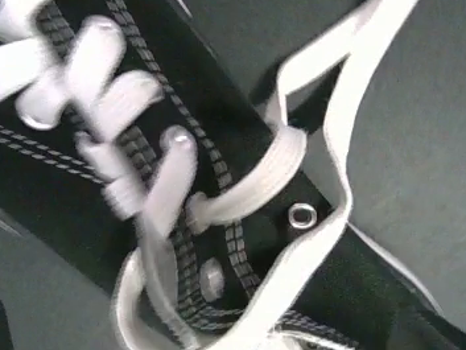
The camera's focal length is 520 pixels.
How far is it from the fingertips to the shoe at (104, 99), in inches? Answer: 2.4
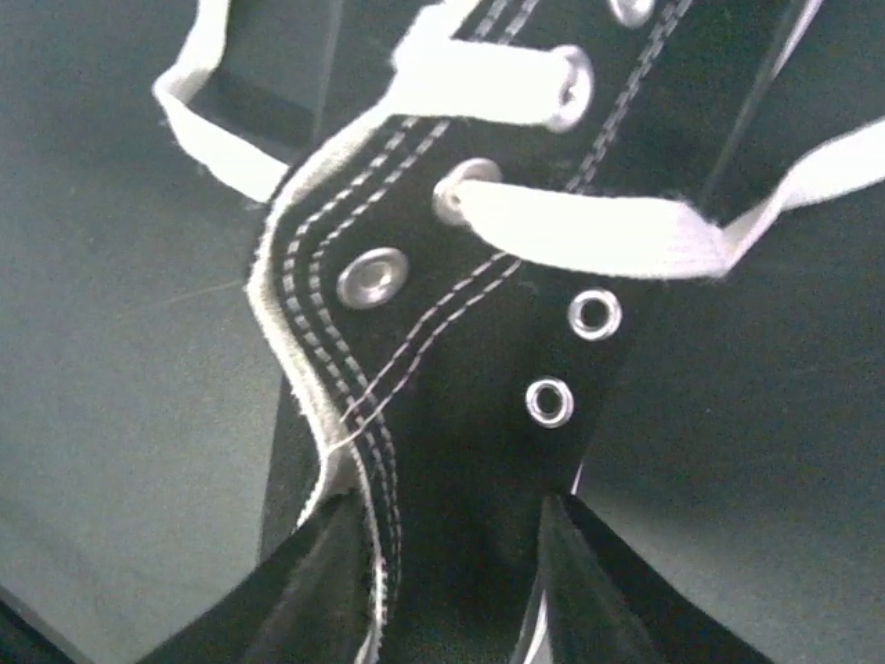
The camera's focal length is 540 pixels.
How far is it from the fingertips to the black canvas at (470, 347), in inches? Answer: 1.3
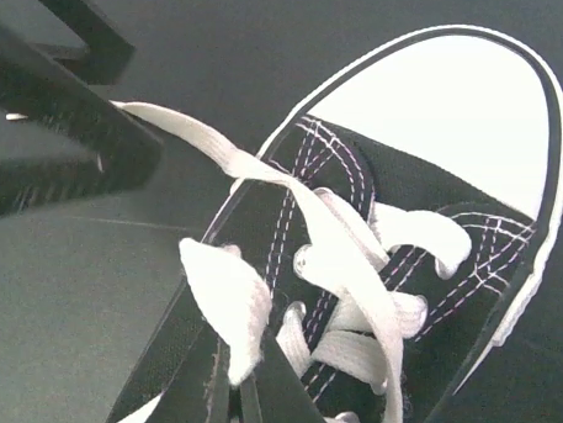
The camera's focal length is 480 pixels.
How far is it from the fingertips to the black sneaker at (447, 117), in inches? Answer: 3.5
